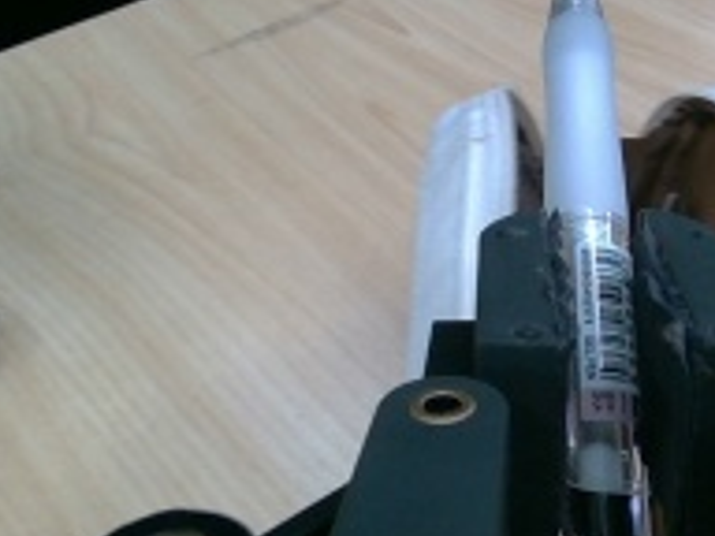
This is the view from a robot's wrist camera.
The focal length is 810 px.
> please estimate depth for point <61, 329>
~32.2 cm
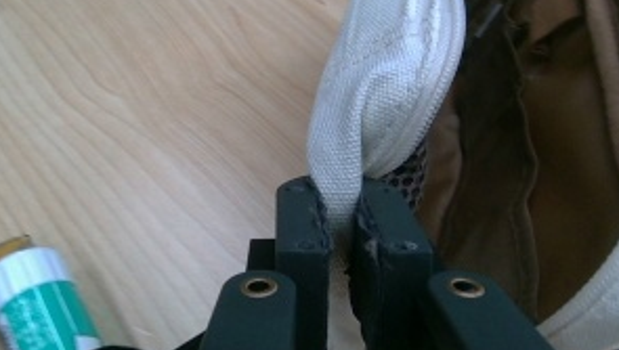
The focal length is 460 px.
> please estimate depth for point <143, 193>
~19.3 cm
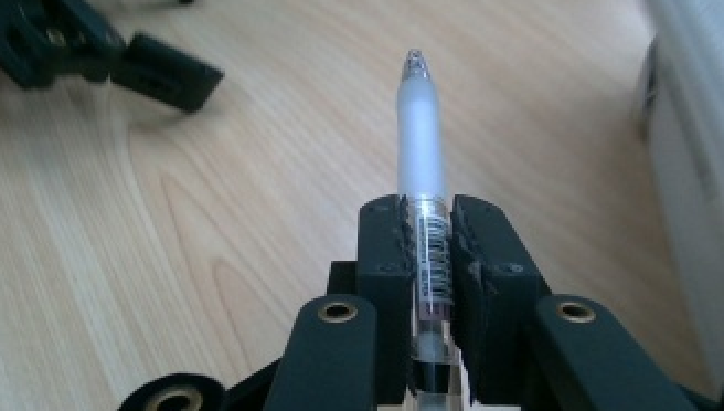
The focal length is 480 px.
> please estimate depth for point <51, 142>
~21.5 cm
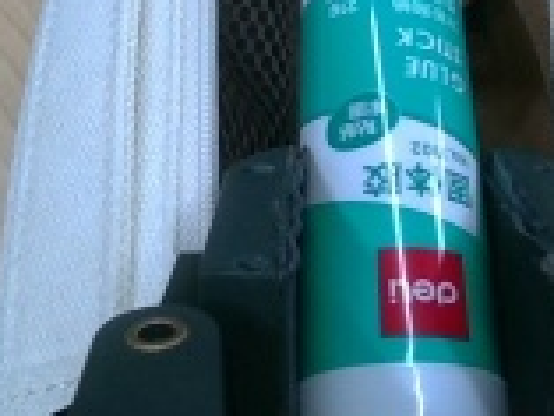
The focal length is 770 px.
> please estimate depth for point <460, 181>
~9.6 cm
